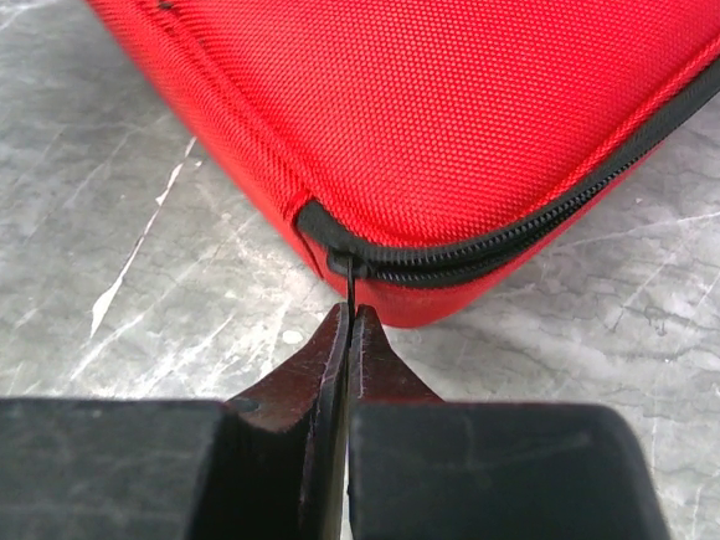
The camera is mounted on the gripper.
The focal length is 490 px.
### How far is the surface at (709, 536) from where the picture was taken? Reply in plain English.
It's about 0.188 m away.

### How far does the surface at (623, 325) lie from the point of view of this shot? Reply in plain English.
Close to 0.209 m.

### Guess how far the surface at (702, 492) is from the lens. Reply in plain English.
That's 0.192 m.

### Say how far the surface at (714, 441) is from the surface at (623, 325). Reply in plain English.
The distance is about 0.057 m.

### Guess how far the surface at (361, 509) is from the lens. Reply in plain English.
The surface at (361, 509) sits about 0.030 m away.

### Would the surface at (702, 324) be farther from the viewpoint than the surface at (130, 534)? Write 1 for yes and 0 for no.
1

